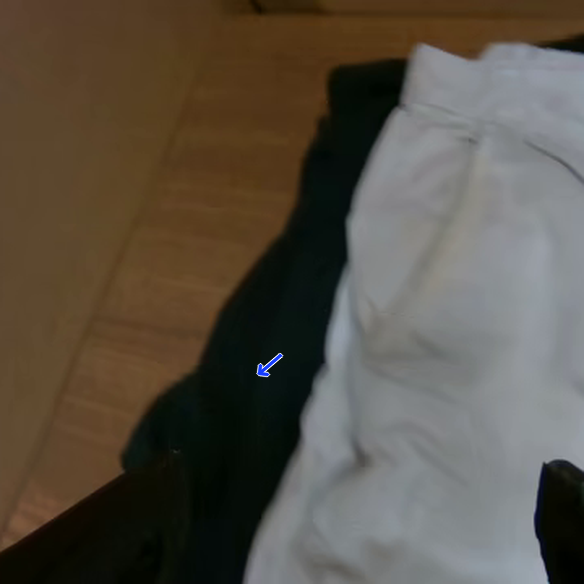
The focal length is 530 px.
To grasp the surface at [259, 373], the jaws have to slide left.
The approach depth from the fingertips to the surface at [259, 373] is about 15.9 cm.
